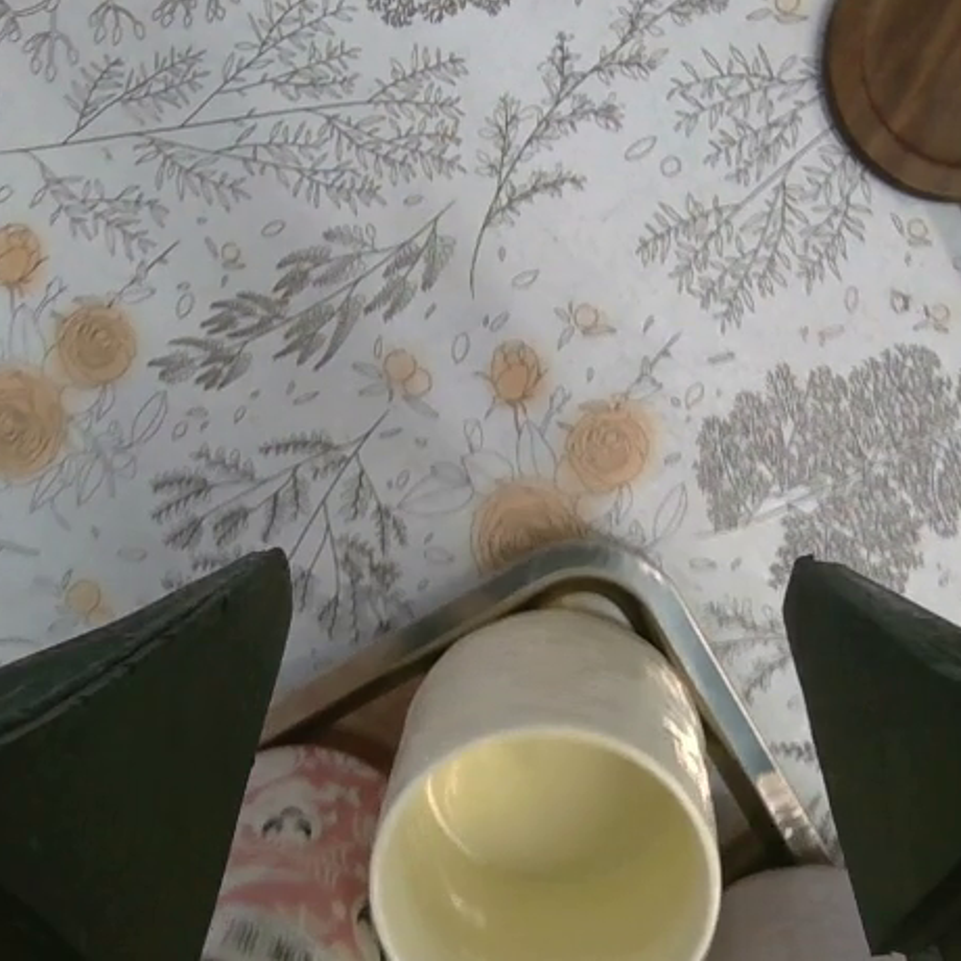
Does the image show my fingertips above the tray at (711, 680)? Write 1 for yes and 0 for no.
1
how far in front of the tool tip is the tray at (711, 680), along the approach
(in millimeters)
58
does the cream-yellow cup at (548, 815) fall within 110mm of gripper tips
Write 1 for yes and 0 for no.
0
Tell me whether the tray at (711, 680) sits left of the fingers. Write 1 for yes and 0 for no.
0
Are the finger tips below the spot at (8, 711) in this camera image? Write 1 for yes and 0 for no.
0
